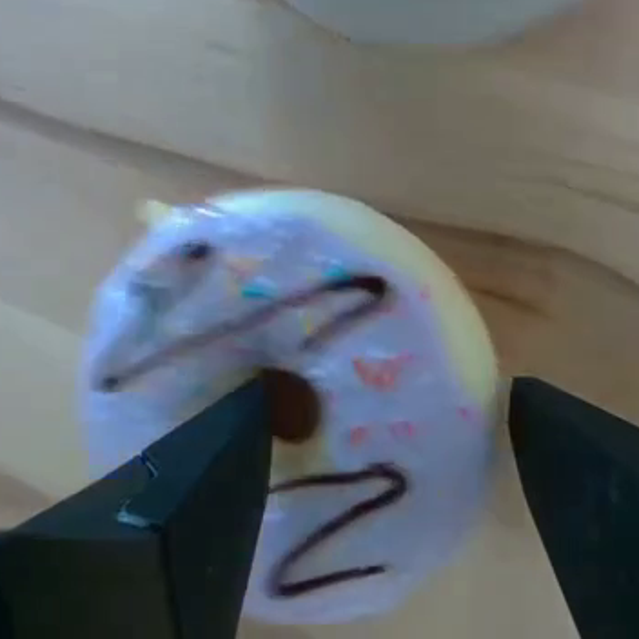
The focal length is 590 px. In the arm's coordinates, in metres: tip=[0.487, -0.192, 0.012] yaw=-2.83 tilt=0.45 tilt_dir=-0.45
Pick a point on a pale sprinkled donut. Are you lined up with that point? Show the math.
Pale sprinkled donut: at (287, 394)
Going straight down, the gripper lands at: (403, 411)
Offset right in the image ≈ -0.020 m
Offset up in the image ≈ 0.003 m
Image right, in the arm's axes = (cos(yaw), sin(yaw)) = (cos(-2.83), sin(-2.83)) = (-0.952, -0.307)
Image up, in the arm's axes = (-sin(yaw), cos(yaw)) = (0.307, -0.952)
Move = offset right · image right + offset up · image up = -0.020 · (-0.952, -0.307) + 0.003 · (0.307, -0.952) = (0.020, 0.003) m
Target = tip + move = (0.487, -0.192) + (0.020, 0.003) = (0.507, -0.189) m
Distance to move = √(0.020² + 0.003²) = 0.02022 m
Lined up (within 0.02 m)? 0.02022 ≥ 0.02, so no
